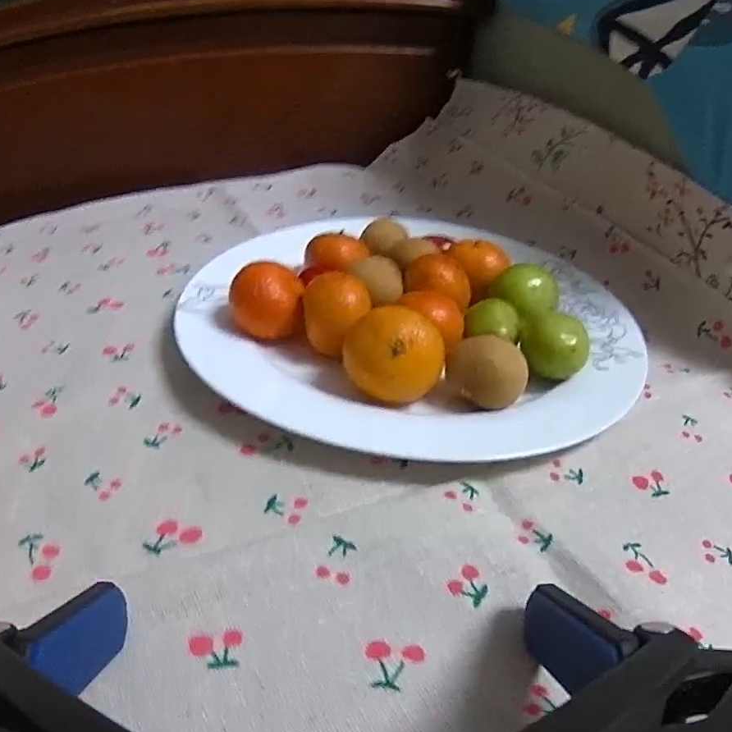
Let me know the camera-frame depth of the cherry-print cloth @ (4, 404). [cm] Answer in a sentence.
The cherry-print cloth @ (4, 404) is at a depth of 22.7 centimeters.

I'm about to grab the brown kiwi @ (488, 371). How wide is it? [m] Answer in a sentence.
A gripper closing on the brown kiwi @ (488, 371) needs an opening of about 0.029 meters.

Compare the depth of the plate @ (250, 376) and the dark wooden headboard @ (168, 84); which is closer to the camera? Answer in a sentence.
Of the plate @ (250, 376) and the dark wooden headboard @ (168, 84), the lower depth value goes to the plate.

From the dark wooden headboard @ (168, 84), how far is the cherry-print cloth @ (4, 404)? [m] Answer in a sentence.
distance from the dark wooden headboard @ (168, 84) to the cherry-print cloth @ (4, 404) is roughly 0.295 meters

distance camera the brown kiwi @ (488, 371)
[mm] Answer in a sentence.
The camera sees the brown kiwi @ (488, 371) at a depth of 204 millimeters.

